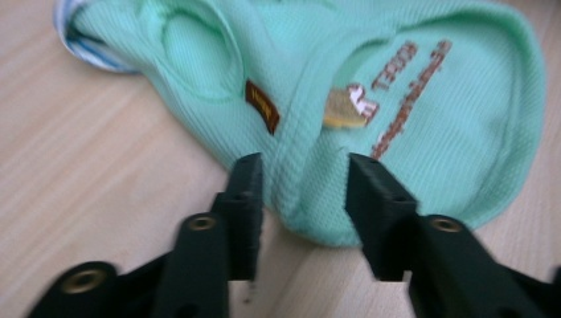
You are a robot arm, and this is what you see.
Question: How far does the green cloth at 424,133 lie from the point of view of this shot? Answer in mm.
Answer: 143

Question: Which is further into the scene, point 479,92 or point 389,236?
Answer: point 479,92

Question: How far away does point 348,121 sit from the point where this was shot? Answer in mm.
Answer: 134

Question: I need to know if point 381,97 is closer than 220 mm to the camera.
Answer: Yes

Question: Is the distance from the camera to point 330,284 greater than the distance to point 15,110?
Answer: No

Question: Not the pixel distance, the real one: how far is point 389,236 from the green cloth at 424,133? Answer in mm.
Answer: 88

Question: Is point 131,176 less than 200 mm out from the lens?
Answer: Yes

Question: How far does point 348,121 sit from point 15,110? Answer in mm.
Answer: 175

